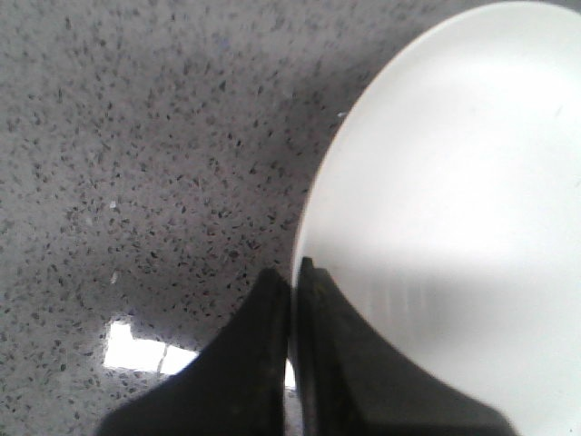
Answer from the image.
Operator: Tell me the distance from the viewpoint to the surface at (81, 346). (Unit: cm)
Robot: 17.5 centimeters
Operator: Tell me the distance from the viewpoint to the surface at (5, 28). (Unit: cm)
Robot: 18.4 centimeters
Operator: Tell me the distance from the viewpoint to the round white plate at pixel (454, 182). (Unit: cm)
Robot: 17.0 centimeters
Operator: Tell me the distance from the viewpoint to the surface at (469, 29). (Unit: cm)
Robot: 15.3 centimeters
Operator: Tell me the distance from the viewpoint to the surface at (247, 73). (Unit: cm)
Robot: 19.0 centimeters
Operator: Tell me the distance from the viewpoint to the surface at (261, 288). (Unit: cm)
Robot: 10.8 centimeters
